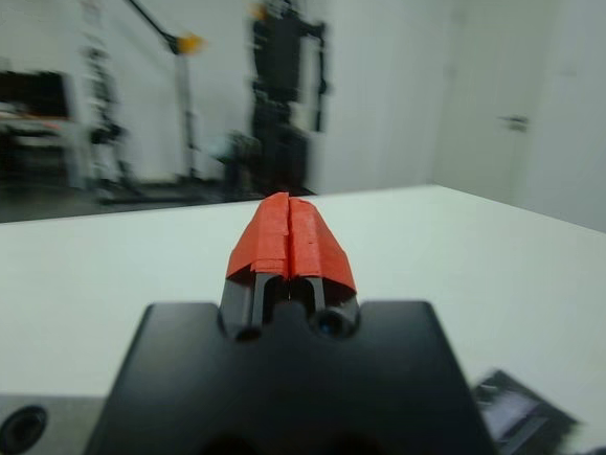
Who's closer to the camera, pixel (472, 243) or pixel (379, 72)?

Pretty sure it's pixel (472, 243).

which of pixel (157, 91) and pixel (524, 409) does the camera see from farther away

Pixel (157, 91) lies farther out.

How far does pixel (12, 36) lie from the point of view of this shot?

Somewhere near 2.36 metres.

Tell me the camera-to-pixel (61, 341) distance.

About 0.24 metres.

